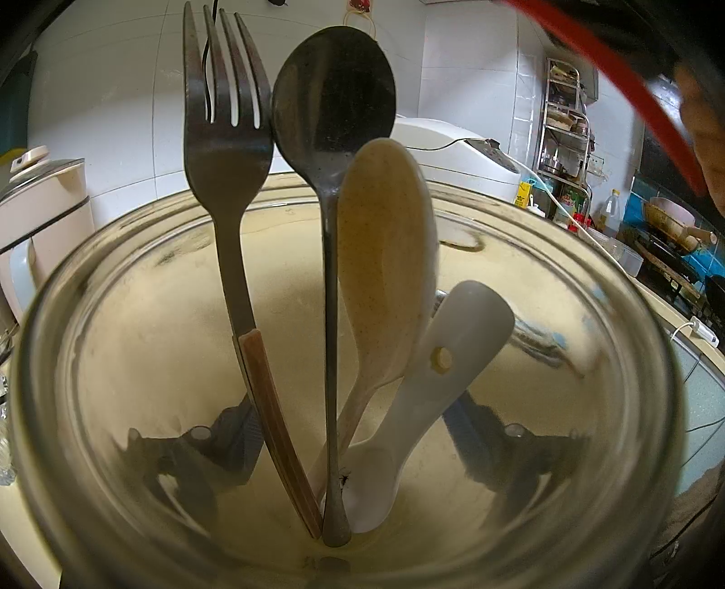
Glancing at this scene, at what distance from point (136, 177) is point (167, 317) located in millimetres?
262

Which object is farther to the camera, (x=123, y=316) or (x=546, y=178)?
(x=546, y=178)

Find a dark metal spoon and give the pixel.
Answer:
[335, 109]

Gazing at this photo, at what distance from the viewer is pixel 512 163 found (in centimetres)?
42.8

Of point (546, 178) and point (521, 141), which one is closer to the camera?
point (521, 141)

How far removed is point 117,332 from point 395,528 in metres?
0.30

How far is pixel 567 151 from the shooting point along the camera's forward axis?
0.61m

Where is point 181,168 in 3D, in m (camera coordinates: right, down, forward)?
(-0.281, -0.223, 0.349)

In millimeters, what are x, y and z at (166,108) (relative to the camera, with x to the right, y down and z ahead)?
(-289, -304, 273)

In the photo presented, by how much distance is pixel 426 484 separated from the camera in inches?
5.33

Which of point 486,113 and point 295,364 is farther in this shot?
point 486,113

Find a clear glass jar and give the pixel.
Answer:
(625, 363)

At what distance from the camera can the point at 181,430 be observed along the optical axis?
149mm

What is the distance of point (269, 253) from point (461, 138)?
0.34m

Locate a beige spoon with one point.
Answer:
[385, 245]

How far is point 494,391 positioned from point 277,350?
0.18m

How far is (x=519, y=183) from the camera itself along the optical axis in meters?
0.42

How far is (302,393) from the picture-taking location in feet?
0.63

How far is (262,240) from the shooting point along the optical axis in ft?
1.36

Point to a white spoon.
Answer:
[453, 354]

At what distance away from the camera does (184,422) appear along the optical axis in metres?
0.15

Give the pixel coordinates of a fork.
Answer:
(222, 150)
